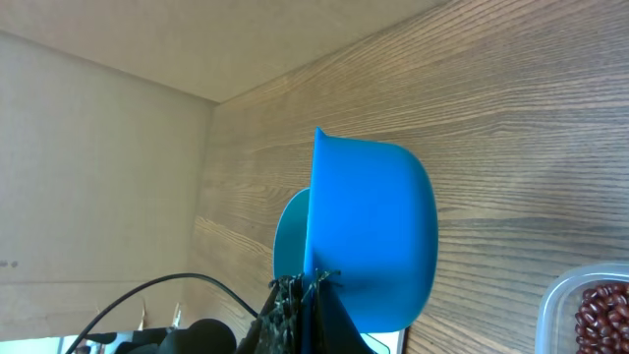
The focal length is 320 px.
end effector aim correction toward the scoop near (378, 231) (millimeters; positive means right and up)	21, 14
approach-axis distance from fingertips to the scoop near (378, 231) (millimeters)	11
lateral gap from the jaws to the bowl near (290, 234) (millimeters; positive means right)	-31
TCP advance needed to reach the bowl near (290, 234) (millimeters)	294
